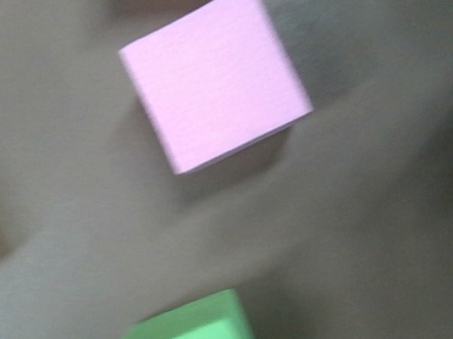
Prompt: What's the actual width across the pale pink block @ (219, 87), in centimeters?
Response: I'd estimate 6.1 cm.

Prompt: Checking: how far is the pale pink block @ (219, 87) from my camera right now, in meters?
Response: Around 0.196 m.

